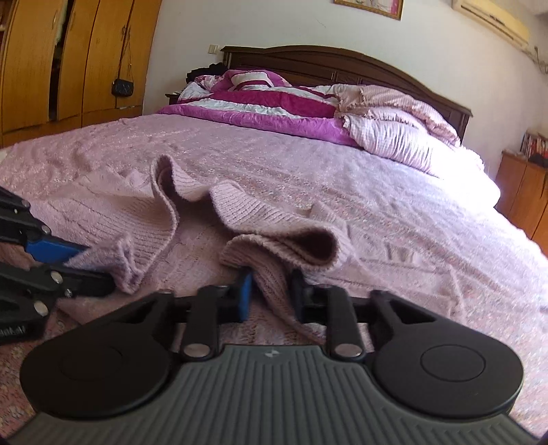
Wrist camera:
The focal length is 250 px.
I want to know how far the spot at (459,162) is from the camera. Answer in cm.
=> Around 98 centimetres.
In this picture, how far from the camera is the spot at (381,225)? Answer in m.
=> I'd estimate 0.34 metres.
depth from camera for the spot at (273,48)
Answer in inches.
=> Roughly 69 inches from the viewpoint.
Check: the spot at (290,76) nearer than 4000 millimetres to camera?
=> yes
